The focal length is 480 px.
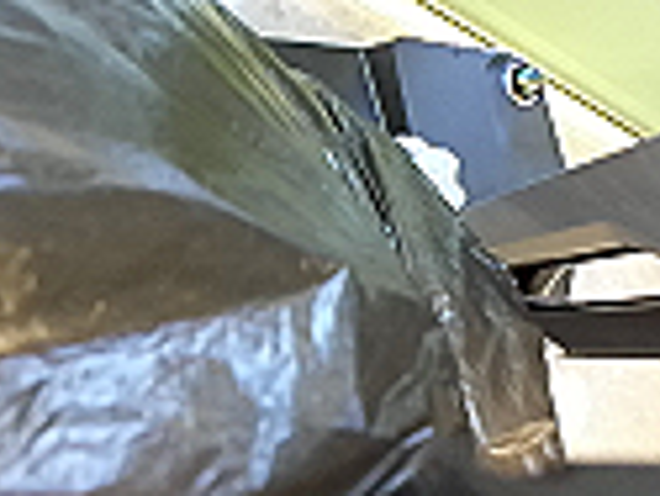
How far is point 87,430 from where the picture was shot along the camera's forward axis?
8.2 centimetres

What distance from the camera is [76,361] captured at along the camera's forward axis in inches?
3.35

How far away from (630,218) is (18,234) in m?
0.201

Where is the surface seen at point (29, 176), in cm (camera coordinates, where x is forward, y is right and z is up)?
(9.7, -6.3, 1.5)

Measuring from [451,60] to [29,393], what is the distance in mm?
609

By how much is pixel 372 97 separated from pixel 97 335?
0.533m

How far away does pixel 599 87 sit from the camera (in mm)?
1066

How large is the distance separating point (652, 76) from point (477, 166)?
709 millimetres

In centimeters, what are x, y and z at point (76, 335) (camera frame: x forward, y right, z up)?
(8.7, -4.8, -1.6)

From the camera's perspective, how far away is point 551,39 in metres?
0.973

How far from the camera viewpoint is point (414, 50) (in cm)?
57.5

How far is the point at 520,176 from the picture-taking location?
622mm

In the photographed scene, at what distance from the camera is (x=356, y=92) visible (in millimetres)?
569

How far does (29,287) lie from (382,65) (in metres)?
0.548

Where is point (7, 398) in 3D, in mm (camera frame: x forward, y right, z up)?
(78, -54, -25)

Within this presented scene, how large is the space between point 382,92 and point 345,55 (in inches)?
2.45

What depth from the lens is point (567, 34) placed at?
3.143ft

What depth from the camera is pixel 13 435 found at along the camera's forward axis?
0.076 metres
